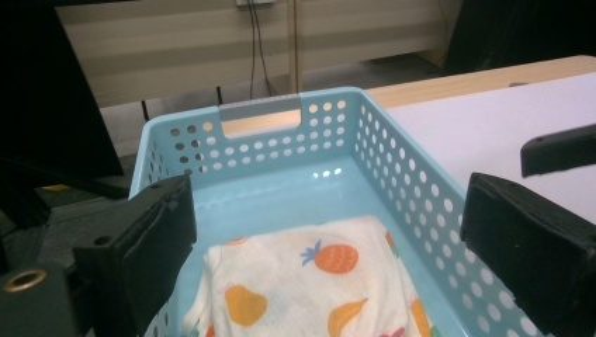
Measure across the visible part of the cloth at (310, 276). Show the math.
Actual size ≈ 15.4 cm
Opposite edges: (201, 276), (409, 276)
Apparent size = 409 - 201 = 208 px
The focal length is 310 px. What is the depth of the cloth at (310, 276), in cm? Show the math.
Distance = focal length · actual size / apparent size = 310 · 15.4 / 208 = 23.0 cm
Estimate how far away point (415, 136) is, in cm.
38.7
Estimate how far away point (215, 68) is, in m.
1.370
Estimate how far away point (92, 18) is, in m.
1.092
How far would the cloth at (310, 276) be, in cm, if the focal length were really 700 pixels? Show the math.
Distance = focal length · actual size / apparent size = 700 · 15.4 / 208 = 51.8 cm
